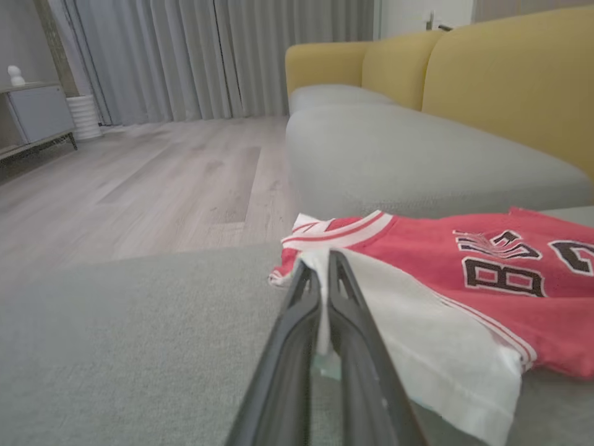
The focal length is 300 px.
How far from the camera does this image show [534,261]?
0.208m

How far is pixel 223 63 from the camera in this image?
10.471 feet

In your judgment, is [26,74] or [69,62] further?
[69,62]

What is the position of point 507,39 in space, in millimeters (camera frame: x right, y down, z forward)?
(640, -562, 874)

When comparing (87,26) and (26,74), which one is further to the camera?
(87,26)

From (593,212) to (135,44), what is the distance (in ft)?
12.322

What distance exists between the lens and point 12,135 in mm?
1957

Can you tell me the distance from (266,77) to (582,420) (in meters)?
3.556

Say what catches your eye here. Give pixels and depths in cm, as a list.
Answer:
- white ornament (17, 76): 215.2 cm
- jersey (551, 298): 19.0 cm
- chest lettering (503, 266): 21.2 cm

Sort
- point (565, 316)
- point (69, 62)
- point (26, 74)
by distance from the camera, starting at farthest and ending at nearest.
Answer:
1. point (69, 62)
2. point (26, 74)
3. point (565, 316)

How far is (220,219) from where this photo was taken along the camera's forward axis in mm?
1235

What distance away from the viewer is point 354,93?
189.1 centimetres

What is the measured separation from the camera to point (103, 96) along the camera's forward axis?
10.666ft

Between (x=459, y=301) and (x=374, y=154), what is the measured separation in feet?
1.733

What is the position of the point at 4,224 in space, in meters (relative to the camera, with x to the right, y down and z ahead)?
(-1.242, 0.007, 1.335)

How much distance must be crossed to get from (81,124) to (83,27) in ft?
3.667

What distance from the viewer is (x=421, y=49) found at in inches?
57.19

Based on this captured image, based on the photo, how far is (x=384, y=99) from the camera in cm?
173.5
